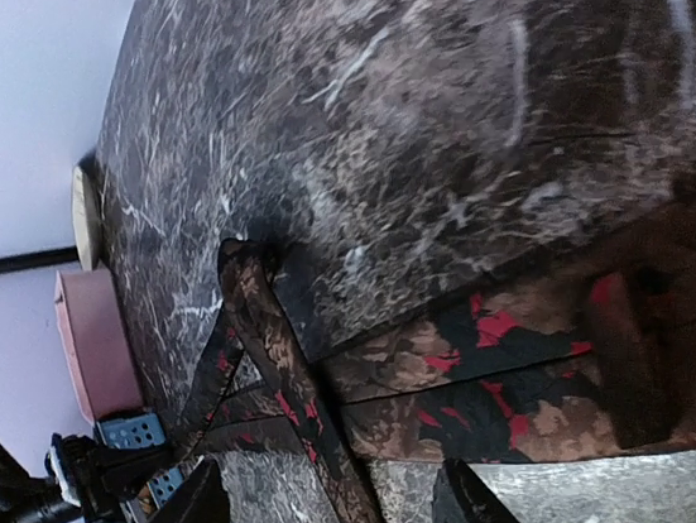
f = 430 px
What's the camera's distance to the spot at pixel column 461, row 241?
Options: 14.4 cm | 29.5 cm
14.4 cm
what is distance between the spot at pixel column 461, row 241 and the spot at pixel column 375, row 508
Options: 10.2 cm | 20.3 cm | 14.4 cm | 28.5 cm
14.4 cm
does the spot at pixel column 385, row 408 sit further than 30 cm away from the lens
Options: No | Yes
No
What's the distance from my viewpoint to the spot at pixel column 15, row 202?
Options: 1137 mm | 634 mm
634 mm
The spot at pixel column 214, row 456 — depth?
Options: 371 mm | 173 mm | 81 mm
371 mm
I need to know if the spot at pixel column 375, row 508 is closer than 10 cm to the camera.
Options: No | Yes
No
